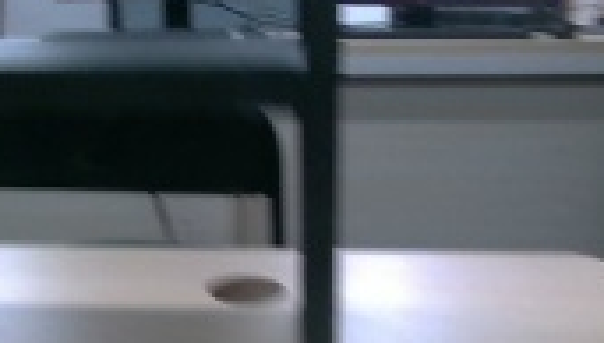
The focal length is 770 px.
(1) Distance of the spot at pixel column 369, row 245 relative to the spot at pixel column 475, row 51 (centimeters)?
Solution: 43.4 cm.
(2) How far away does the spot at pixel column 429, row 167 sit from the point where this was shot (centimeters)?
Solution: 158.1 cm.
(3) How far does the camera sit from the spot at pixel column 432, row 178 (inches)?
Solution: 62.4 in.
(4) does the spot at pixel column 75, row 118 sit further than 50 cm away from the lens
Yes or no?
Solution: Yes.
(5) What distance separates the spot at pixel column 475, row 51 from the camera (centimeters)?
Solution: 153.8 cm.
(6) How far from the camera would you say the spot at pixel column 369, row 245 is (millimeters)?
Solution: 1605 mm.
